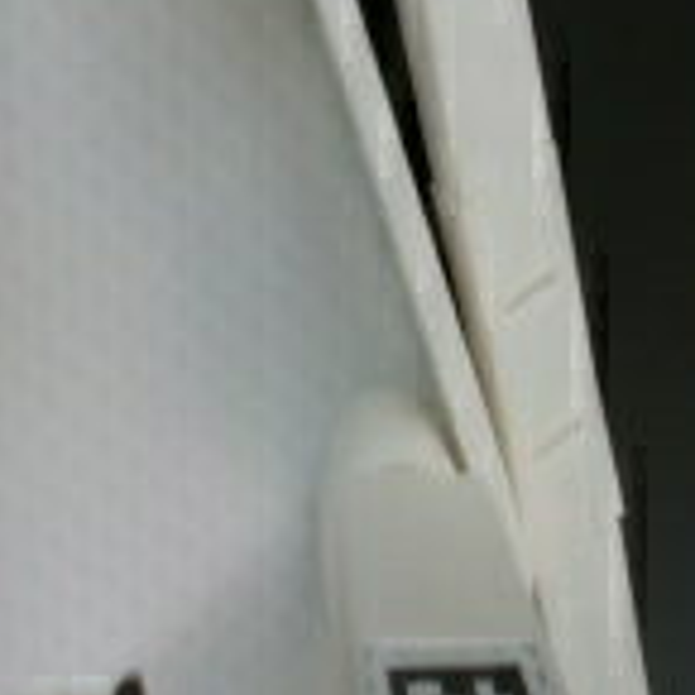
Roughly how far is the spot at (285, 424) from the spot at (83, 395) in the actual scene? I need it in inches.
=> 2
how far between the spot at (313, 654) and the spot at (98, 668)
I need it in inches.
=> 2
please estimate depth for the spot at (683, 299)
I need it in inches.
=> 8
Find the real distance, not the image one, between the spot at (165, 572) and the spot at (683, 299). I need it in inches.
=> 5
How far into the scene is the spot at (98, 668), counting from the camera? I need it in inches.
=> 7
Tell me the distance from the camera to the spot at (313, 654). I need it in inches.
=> 7
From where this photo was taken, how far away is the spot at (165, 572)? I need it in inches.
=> 7
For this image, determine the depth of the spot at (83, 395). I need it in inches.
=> 7
